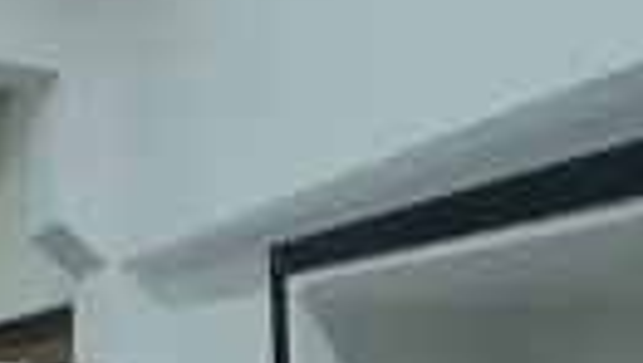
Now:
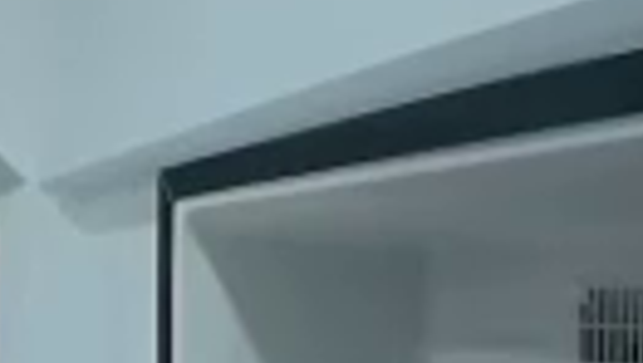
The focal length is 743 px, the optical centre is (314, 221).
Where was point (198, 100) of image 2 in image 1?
[275, 176]
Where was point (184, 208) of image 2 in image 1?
[294, 283]
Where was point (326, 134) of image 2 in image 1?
[436, 208]
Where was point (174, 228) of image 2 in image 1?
[287, 302]
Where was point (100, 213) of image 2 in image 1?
[180, 290]
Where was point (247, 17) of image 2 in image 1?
[319, 92]
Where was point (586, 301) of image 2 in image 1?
out of view
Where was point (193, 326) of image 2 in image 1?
out of view
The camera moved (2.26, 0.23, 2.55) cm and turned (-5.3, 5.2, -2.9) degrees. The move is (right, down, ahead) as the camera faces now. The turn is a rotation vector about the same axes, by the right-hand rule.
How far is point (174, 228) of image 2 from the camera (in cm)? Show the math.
Same point in image 1: (287, 302)
Lens distortion: small
Without the rotation = (287, 302) rotated by (5.3, -5.2, 2.9) degrees = (217, 230)
Shift in x = 217 - 174 = 43 px
Pixels from centre = 217 - 314 = -97 px
Depth = (focal length * move right - pixels from centre * move ahead) / shift = (743 * 2.26 - (-97) * 2.55) / 43 = (1679.18 - (-247.35)) / 43 = 1926.53 / 43 = 44.8 cm
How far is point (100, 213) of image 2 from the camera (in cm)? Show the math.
Same point in image 1: (180, 290)
Lens distortion: small
Without the rotation = (180, 290) rotated by (5.3, -5.2, 2.9) degrees = (108, 213)
Shift in x = 108 - 100 = 8 px, too small to triangulate
Estimated depth ~ 204.3 cm
